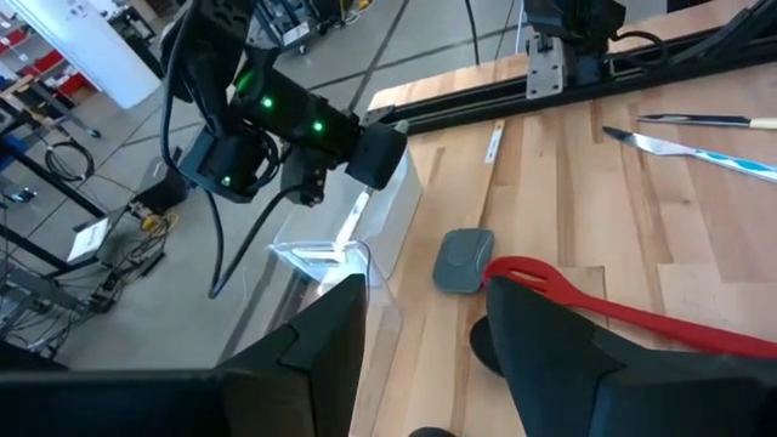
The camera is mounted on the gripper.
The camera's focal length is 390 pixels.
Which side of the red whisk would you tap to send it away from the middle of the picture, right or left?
Left.
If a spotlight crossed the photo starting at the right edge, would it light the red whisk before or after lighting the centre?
Before.
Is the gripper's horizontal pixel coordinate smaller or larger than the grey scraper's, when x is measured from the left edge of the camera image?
Smaller.
